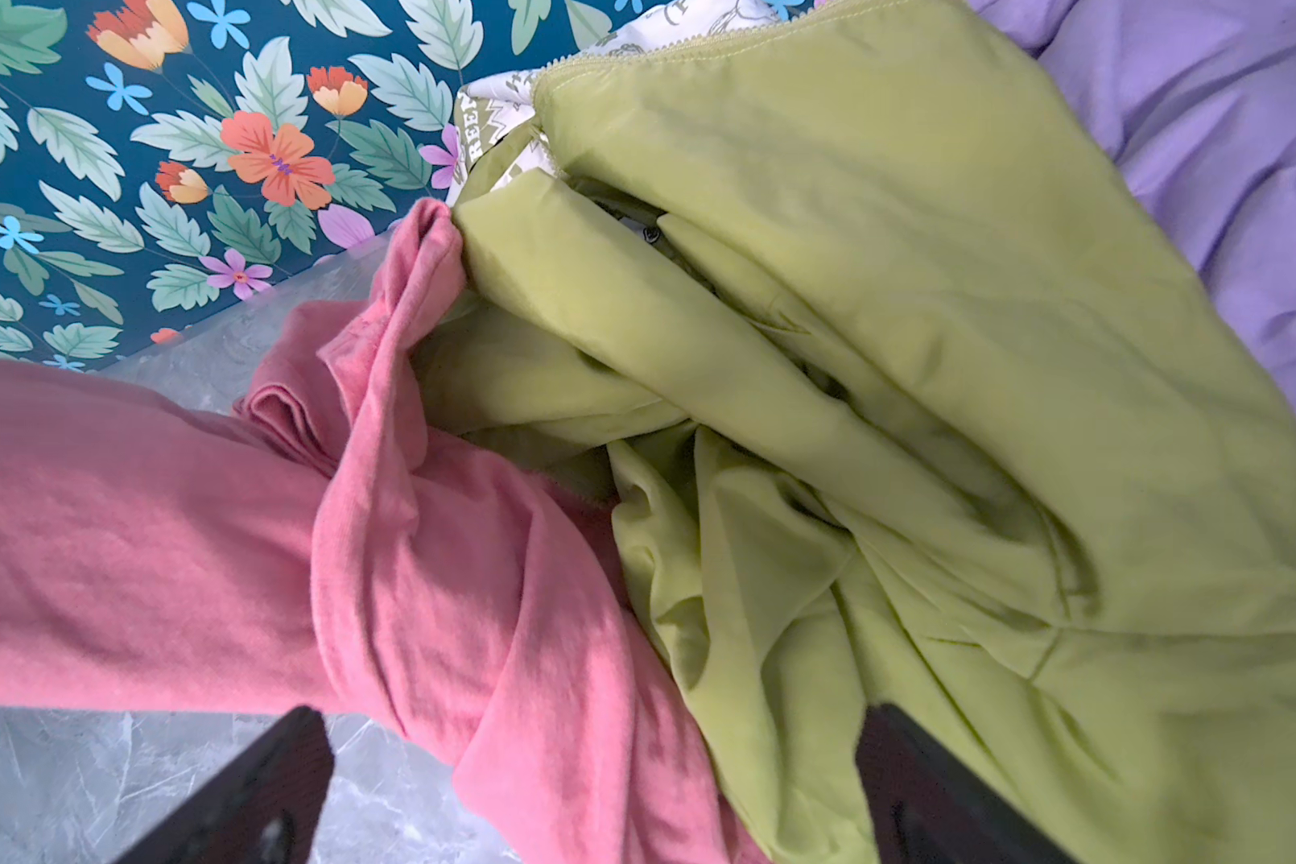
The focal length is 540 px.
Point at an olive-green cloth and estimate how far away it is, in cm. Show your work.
Position in the image: (917, 403)
Edges: (682, 689), (1201, 288)
Size in the image = sqrt((1201 - 682)^2 + (689 - 288)^2) = 656 px
Physical size: about 18.7 cm
Distance = focal length * physical size / size in the image = 540 * 18.7 / 656 = 15.4 cm
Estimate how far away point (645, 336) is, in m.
0.182
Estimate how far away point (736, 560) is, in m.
0.173
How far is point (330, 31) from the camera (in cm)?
35.0
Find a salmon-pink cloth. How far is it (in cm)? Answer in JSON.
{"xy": [47, 541], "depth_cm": 14.0}
